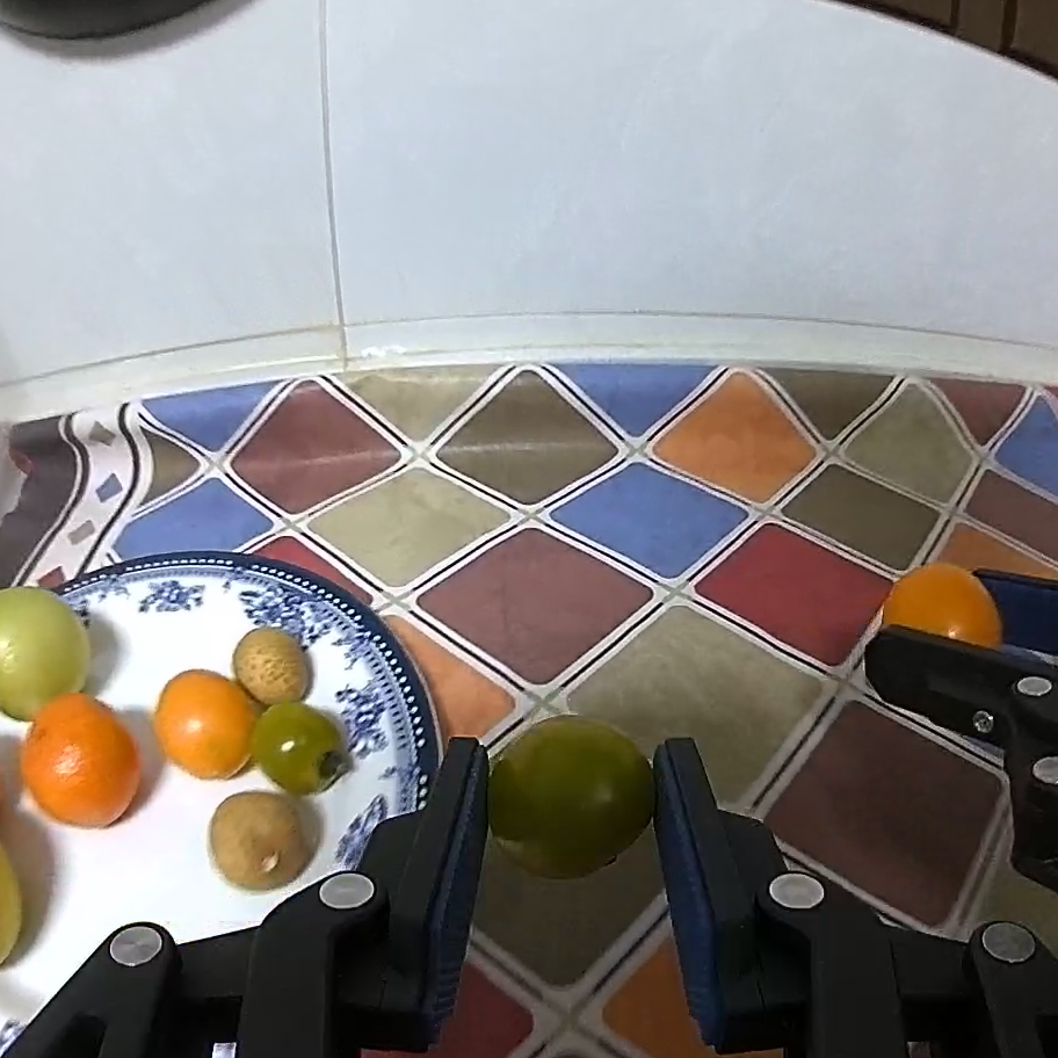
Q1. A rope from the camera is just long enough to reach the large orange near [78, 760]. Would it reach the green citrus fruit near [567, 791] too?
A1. yes

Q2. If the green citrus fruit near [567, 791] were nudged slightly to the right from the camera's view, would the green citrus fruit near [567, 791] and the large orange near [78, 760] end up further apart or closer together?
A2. further apart

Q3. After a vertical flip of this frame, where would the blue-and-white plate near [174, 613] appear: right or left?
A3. left

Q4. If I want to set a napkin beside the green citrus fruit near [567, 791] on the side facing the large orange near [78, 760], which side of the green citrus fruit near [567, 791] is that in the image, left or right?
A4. left

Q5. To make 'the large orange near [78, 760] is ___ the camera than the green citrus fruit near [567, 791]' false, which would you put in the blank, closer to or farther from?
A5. closer to

